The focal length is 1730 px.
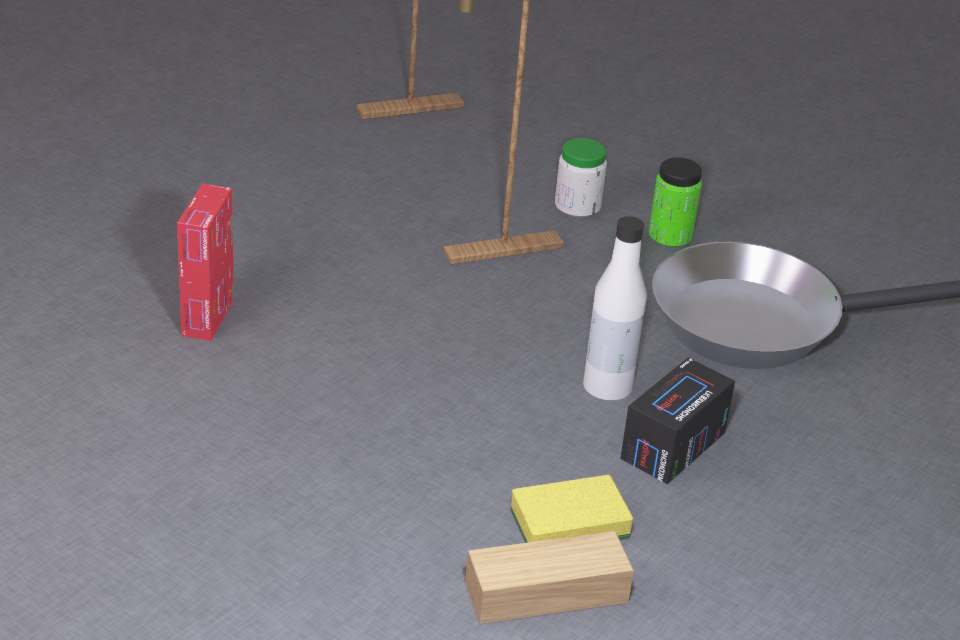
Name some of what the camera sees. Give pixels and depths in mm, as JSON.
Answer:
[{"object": "sponge", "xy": [571, 509], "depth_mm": 1855}, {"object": "pan", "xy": [761, 303], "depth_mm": 2241}]

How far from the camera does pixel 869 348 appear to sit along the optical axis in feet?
7.16

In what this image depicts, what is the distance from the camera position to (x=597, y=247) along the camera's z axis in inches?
91.69

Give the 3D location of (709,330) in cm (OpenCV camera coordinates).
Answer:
(29.0, 1.3, 218.4)

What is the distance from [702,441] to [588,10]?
1.15m

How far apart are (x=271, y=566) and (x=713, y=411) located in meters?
0.53

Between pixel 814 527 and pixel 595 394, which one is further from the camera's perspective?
pixel 595 394

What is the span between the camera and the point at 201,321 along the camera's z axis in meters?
2.09

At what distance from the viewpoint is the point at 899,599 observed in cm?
182.1

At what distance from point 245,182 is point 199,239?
39.6 centimetres

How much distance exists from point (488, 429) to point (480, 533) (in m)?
0.18

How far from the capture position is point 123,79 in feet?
8.58

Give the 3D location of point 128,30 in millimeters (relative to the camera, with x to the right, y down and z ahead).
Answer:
(-557, -459, 2745)

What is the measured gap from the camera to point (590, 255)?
2.31m

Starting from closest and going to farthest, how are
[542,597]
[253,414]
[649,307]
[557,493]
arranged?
[542,597], [557,493], [253,414], [649,307]

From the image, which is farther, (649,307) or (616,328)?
(649,307)

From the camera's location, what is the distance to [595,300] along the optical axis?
78.94 inches

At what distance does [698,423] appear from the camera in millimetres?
1942
